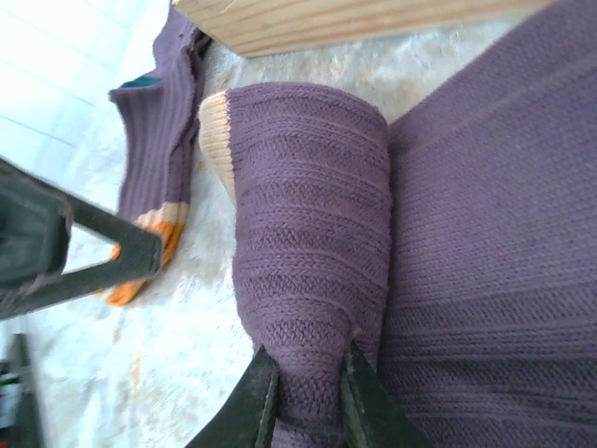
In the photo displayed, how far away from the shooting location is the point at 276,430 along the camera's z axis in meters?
0.077

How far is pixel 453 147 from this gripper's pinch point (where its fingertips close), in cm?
6.8

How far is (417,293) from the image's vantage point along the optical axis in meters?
0.094

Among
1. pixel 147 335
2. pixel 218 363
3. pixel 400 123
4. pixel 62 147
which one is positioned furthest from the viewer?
pixel 62 147

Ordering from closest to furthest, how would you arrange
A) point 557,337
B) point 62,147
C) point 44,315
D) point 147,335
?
1. point 557,337
2. point 147,335
3. point 44,315
4. point 62,147

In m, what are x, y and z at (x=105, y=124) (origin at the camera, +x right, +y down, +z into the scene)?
(-0.234, -0.119, 0.431)

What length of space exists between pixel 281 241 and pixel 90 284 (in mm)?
89

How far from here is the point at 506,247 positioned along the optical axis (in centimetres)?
8.1

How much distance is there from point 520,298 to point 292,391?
52 mm

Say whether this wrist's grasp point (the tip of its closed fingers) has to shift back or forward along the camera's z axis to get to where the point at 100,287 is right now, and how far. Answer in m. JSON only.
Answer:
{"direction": "forward", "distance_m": 0.039}

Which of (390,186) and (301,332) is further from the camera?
(390,186)

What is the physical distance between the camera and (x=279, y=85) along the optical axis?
0.309 ft

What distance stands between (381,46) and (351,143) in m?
0.072

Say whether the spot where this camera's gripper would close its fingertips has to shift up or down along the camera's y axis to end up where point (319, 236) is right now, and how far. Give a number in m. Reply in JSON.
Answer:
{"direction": "up", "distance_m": 0.032}

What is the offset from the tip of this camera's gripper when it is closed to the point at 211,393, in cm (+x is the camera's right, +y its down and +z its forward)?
(-4.1, 3.7, 5.9)

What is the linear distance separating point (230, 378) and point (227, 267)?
4.9cm

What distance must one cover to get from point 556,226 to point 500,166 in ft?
0.062

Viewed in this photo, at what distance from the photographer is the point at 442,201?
0.095m

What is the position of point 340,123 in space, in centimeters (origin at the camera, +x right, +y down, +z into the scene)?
(1.0, -2.6, 9.4)

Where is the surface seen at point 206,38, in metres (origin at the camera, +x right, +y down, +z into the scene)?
(-0.071, -0.138, 0.269)

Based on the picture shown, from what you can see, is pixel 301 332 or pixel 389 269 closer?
pixel 301 332

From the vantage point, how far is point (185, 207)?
0.215 meters

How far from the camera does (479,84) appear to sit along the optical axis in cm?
9.9

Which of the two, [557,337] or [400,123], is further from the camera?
[400,123]

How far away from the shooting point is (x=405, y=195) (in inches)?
4.13

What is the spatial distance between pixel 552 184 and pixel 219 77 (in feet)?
0.710

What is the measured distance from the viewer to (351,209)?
3.53 inches
